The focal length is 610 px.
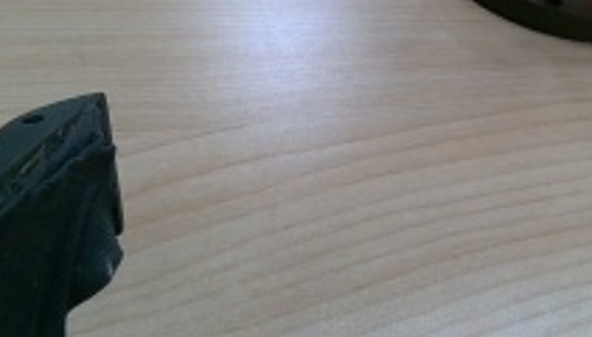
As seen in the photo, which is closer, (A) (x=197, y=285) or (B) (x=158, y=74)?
(A) (x=197, y=285)

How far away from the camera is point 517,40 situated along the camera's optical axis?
23.1cm

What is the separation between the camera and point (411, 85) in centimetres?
20.3

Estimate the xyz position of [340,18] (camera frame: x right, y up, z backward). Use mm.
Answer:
(17, 57, -227)

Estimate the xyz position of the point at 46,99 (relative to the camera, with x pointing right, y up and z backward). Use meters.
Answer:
(-0.071, 0.020, -0.180)

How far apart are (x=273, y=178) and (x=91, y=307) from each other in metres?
0.055

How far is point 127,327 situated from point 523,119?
0.136 m

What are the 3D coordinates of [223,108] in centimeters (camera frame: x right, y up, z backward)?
(-2.1, 1.8, -18.5)

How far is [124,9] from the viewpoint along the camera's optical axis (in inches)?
8.45

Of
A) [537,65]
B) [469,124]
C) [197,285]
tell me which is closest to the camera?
[197,285]

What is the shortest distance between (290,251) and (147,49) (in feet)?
0.295

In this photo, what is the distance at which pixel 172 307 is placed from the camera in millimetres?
139

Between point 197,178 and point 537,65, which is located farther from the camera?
point 537,65

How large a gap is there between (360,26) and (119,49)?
86mm

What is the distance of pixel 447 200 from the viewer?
0.553 feet

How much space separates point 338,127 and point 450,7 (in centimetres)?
9.4

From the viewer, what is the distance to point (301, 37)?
0.215 metres

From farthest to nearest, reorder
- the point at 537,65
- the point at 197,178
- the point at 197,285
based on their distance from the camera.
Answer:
the point at 537,65 > the point at 197,178 > the point at 197,285

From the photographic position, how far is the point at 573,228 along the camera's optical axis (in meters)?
0.166

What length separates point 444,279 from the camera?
0.151 meters

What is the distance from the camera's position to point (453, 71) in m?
0.211

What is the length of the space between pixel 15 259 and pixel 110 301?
7.3cm
